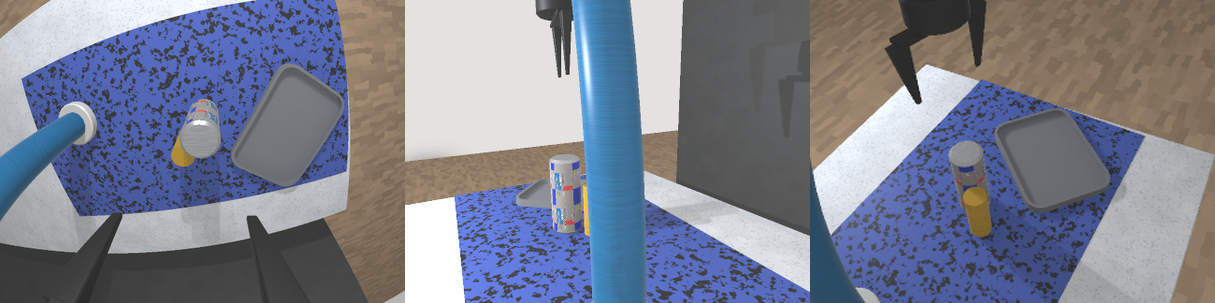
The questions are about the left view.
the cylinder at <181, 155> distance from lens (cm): 33.6
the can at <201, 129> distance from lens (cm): 27.5
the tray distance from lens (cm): 41.1
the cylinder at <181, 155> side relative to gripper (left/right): left
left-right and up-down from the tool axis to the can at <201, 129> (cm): right: 1.0, up: 1.8
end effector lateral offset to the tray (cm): right: 17.0
